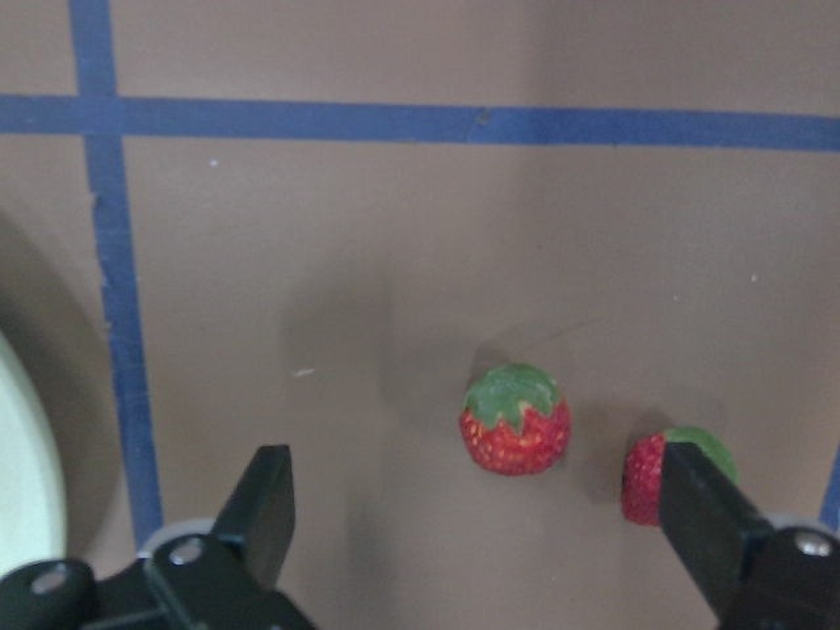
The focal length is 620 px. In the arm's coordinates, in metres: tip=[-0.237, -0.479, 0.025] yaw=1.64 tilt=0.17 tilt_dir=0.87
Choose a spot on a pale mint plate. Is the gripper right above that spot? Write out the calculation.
Pale mint plate: at (33, 515)
Going straight down, the gripper lands at: (463, 428)
Offset right in the image: about -0.122 m
Offset up in the image: about -0.018 m
Image right, in the arm's axes = (cos(yaw), sin(yaw)) = (cos(1.64), sin(1.64)) = (-0.069, 0.998)
Image up, in the arm's axes = (-sin(yaw), cos(yaw)) = (-0.998, -0.069)
Move = offset right * image right + offset up * image up = -0.122 * (-0.069, 0.998) + (-0.018) * (-0.998, -0.069) = (0.026, -0.121) m
Goal = tip + move = (-0.237, -0.479) + (0.026, -0.121) = (-0.211, -0.600) m
Distance to move = sqrt(0.026^2 + (-0.121)^2) = 0.124 m
Lined up (within 0.02 m)? 0.124 >= 0.02, so no
